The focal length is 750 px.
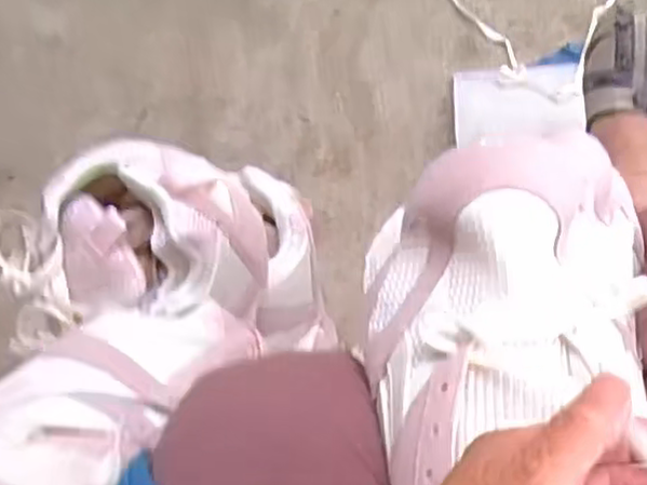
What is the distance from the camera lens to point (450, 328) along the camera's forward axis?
0.315 metres

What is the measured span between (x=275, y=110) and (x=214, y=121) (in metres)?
0.068

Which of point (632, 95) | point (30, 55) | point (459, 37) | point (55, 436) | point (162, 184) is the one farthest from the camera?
point (30, 55)

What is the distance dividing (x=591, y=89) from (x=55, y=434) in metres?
0.519

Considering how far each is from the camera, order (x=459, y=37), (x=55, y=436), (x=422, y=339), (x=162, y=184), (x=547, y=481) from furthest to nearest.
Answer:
(x=459, y=37) > (x=162, y=184) > (x=55, y=436) > (x=422, y=339) > (x=547, y=481)

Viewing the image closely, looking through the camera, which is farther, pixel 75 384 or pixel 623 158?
pixel 623 158

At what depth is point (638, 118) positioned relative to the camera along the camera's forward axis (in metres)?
0.650

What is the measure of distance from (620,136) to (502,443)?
1.628ft

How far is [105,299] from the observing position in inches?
20.29

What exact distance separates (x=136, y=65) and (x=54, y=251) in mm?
490

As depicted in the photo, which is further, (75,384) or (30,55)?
(30,55)

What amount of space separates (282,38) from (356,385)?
0.664 meters

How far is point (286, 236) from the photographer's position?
22.51 inches

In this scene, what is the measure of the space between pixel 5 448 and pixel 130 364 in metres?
0.075

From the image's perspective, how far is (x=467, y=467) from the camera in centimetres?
23.4

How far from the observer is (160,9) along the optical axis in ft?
3.269

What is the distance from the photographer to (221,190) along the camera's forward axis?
512 mm

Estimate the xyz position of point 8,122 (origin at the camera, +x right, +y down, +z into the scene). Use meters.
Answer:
(-0.330, -0.125, 0.970)

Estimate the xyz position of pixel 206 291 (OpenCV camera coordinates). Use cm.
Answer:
(-6.8, 3.2, 50.1)

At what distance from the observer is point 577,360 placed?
0.974ft

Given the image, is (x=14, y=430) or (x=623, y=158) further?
(x=623, y=158)

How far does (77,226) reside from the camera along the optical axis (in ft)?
1.703

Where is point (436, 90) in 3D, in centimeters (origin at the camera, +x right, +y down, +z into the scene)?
(13.3, -17.3, 87.8)
